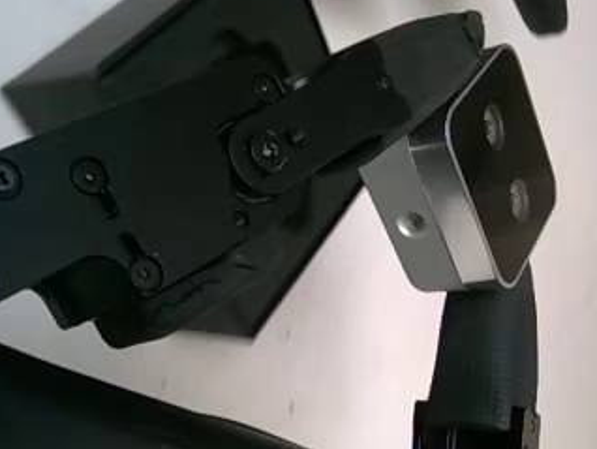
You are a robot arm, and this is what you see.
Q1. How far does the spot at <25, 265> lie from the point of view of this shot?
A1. about 0.075 metres

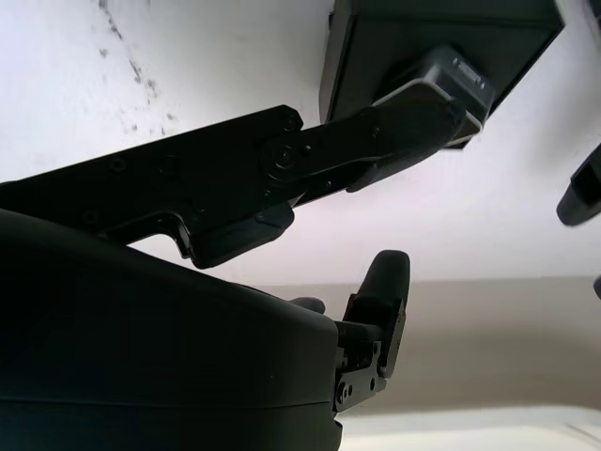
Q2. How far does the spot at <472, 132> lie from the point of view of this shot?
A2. about 0.160 metres

